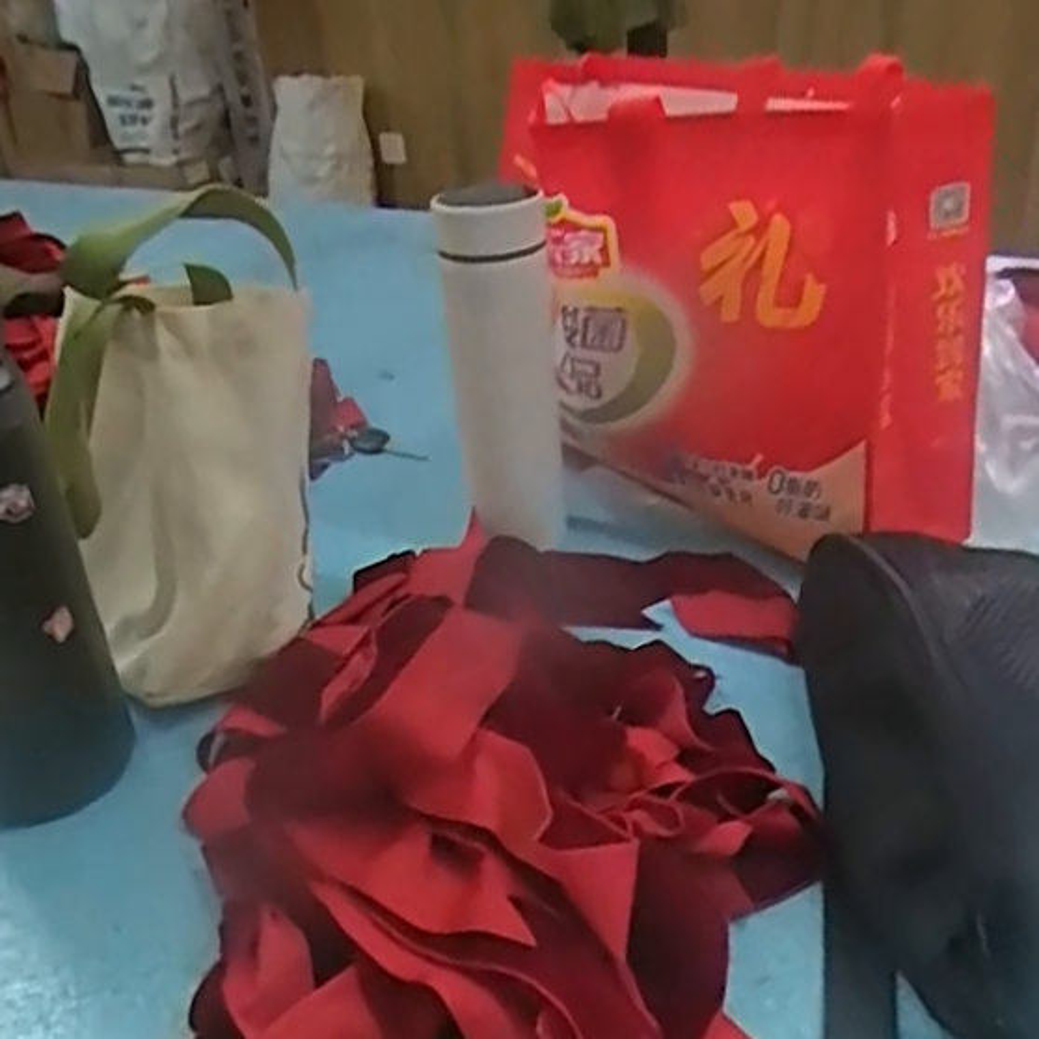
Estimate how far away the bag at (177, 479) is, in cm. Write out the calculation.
Endpoints: (180, 197), (177, 705)
Actual span ≈ 27.3 cm
Span in pixels = sqrt((180 - 177)^2 + (705 - 197)^2) = 508 px
Focal length ≈ 1110 px
Distance from the camera = focal length * actual span / span in pixels = 1110 * 27.3 / 508 = 59.7 cm
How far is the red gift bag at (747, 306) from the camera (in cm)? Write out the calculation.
Endpoints: (769, 59), (769, 546)
Actual span ≈ 28.0 cm
Span in pixels = 546 - 59 = 487 px
Distance from the camera = focal length * actual span / span in pixels = 1110 * 28.0 / 487 = 63.8 cm
